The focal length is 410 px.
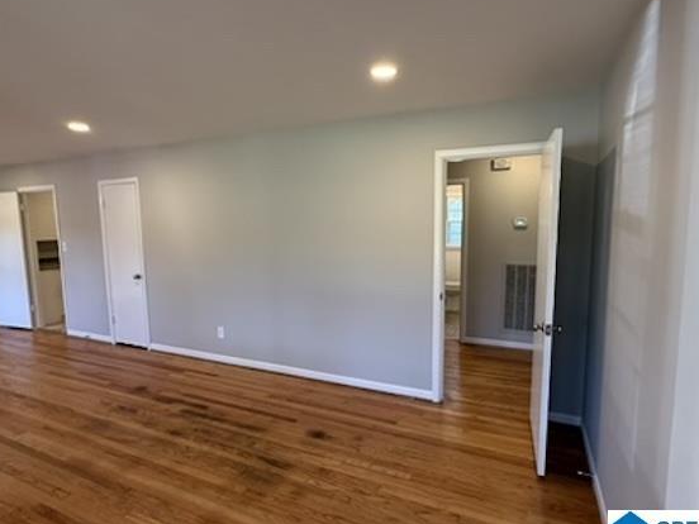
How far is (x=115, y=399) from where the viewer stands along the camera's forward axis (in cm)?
355

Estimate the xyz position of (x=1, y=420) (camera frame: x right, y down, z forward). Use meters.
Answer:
(-2.68, 1.22, 3.18)

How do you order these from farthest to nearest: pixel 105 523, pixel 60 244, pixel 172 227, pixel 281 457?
pixel 60 244 → pixel 172 227 → pixel 281 457 → pixel 105 523

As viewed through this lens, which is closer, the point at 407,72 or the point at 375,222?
the point at 407,72

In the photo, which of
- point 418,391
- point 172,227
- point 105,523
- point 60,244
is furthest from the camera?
point 60,244

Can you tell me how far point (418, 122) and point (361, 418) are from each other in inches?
92.5

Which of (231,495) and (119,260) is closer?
(231,495)

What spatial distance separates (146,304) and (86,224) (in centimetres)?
139

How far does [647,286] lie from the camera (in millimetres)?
1507

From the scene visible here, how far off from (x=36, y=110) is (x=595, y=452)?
14.8ft

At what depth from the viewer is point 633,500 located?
5.19 feet

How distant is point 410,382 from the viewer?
137 inches

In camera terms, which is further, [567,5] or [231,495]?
[231,495]

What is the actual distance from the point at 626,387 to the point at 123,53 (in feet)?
9.57

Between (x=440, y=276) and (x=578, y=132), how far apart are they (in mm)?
1399

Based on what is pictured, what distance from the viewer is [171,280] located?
464 centimetres

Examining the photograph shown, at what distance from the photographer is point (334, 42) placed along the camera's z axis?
6.63 feet

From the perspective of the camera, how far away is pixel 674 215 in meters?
1.27

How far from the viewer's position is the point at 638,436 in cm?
156

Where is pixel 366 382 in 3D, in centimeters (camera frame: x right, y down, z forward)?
(16, 108, 366)

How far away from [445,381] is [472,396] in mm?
392

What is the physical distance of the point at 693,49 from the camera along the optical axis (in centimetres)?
118

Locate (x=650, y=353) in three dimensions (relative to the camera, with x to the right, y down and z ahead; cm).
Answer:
(108, 33, 145)
